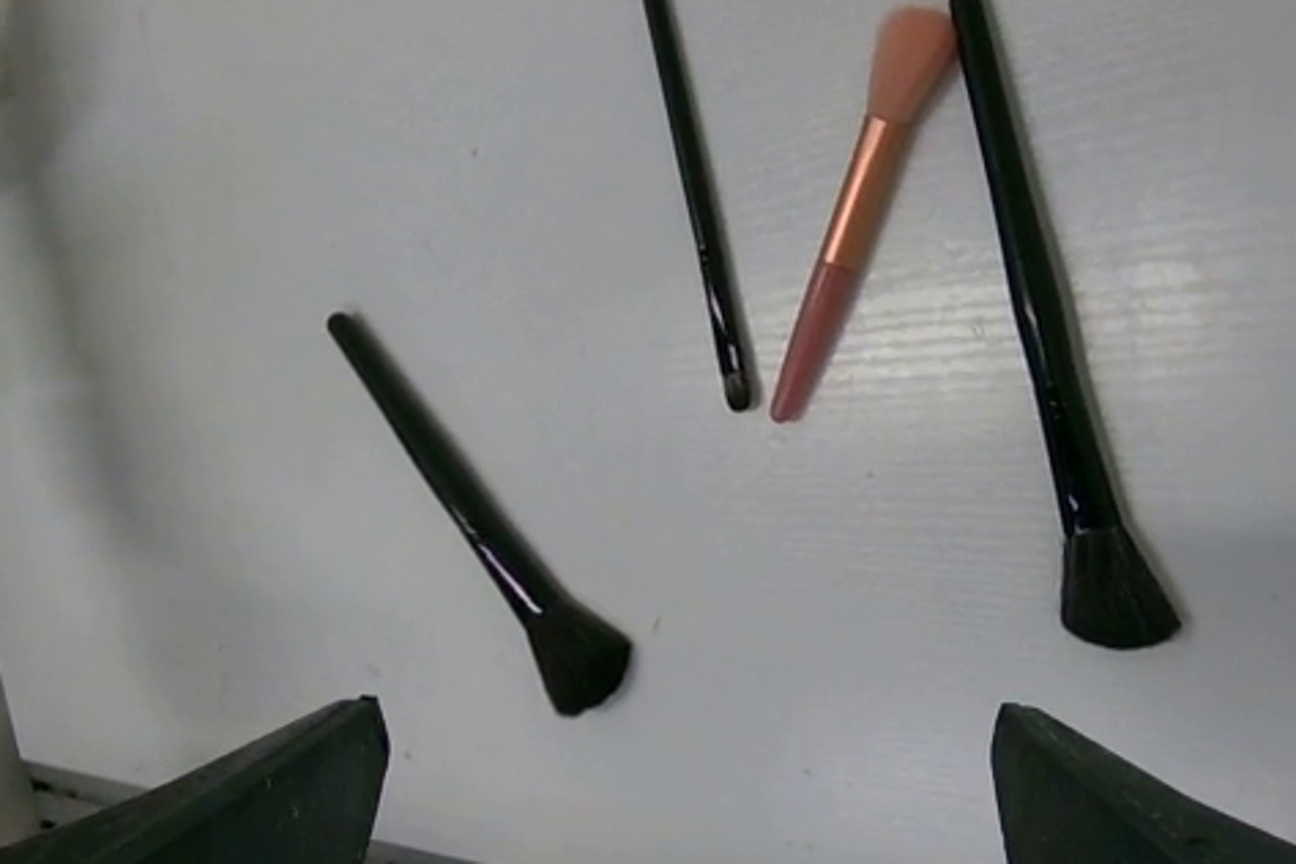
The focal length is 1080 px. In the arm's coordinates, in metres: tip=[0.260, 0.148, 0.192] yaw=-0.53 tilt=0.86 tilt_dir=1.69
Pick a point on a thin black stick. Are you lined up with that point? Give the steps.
Thin black stick: at (665, 45)
Where the gripper would land if lowered vertically: (1073, 551)
Offset right in the image ≈ -0.131 m
Offset up in the image ≈ 0.141 m
Image right, in the arm's axes = (cos(yaw), sin(yaw)) = (cos(-0.53), sin(-0.53)) = (0.863, -0.506)
Image up, in the arm's axes = (-sin(yaw), cos(yaw)) = (0.506, 0.863)
Move = offset right × image right + offset up × image up = -0.131 × (0.863, -0.506) + 0.141 × (0.506, 0.863) = (-0.042, 0.188) m
New position = tip + move = (0.260, 0.148) + (-0.042, 0.188) = (0.218, 0.336) m
Length of the move = √((-0.042)² + 0.188²) = 0.193 m
Lined up (within 0.02 m)? 0.193 ≥ 0.02, so no
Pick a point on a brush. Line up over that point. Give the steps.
Brush: at (581, 652)
Where the gripper would land if lowered vertically: (1073, 551)
Offset right in the image ≈ -0.171 m
Offset up in the image ≈ -0.055 m
Image right, in the arm's axes = (cos(yaw), sin(yaw)) = (cos(-0.53), sin(-0.53)) = (0.863, -0.506)
Image up, in the arm's axes = (-sin(yaw), cos(yaw)) = (0.506, 0.863)
Move = offset right × image right + offset up × image up = -0.171 × (0.863, -0.506) + (-0.055) × (0.506, 0.863) = (-0.175, 0.039) m
New position = tip + move = (0.260, 0.148) + (-0.175, 0.039) = (0.085, 0.187) m
Length of the move = √((-0.175)² + 0.039²) = 0.179 m
Lined up before moving (within 0.02 m)? 0.179 ≥ 0.02, so no
